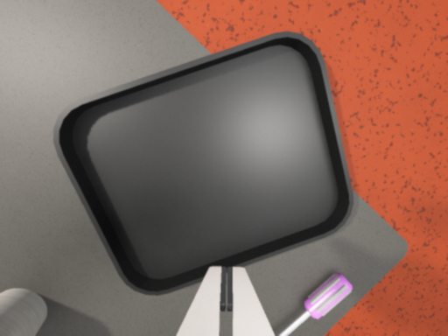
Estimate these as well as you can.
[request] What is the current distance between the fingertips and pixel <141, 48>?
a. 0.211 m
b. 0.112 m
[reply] a.
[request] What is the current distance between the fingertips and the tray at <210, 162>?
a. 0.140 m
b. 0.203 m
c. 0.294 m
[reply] a.
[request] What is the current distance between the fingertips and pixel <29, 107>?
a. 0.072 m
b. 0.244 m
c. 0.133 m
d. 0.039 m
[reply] b.
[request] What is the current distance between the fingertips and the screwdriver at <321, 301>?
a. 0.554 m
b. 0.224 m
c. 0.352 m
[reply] b.
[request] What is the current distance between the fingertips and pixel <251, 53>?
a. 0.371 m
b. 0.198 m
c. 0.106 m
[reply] b.
